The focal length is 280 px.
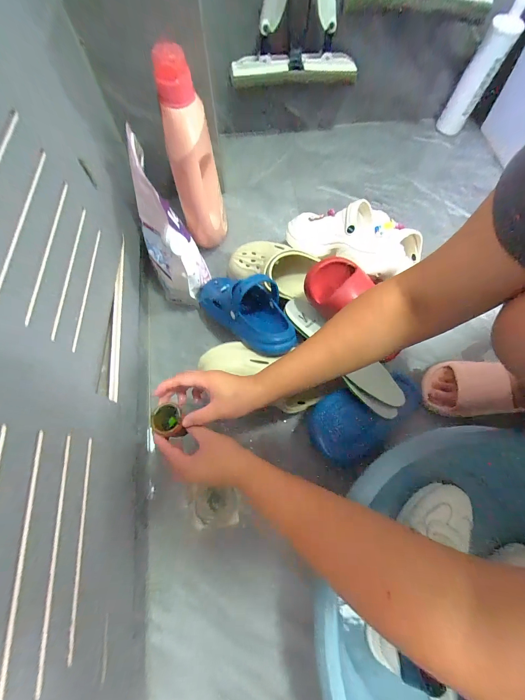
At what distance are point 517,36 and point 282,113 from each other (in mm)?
612

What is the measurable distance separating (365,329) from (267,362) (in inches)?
7.39

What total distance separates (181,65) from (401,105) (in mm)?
835

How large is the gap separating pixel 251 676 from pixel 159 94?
94.5 centimetres

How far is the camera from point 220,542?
0.48 m

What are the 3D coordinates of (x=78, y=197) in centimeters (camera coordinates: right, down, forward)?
(-32.1, -26.6, 50.2)

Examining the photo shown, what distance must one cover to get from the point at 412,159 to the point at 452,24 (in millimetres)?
284

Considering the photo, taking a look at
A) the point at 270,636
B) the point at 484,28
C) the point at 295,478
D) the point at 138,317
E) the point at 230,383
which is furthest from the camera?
the point at 484,28

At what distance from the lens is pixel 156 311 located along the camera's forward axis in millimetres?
609

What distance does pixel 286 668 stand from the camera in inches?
16.24

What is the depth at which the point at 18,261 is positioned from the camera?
19.76 inches

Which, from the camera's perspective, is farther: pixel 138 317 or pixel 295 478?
pixel 138 317

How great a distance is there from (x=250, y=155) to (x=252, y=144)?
4.6cm

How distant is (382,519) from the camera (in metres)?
0.27

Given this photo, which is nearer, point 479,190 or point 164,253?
point 164,253

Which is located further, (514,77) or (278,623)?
(514,77)

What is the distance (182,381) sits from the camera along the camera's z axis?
1.205 ft

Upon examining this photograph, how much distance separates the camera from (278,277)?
0.61m

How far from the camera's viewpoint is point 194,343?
63.9 cm

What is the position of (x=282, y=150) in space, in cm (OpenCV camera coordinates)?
(6.8, -64.0, 91.6)

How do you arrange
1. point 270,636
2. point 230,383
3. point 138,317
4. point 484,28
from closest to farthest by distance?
point 230,383
point 270,636
point 138,317
point 484,28

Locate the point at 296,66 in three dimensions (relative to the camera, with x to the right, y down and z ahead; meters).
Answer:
(0.087, -0.707, 0.716)

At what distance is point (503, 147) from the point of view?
84.3cm
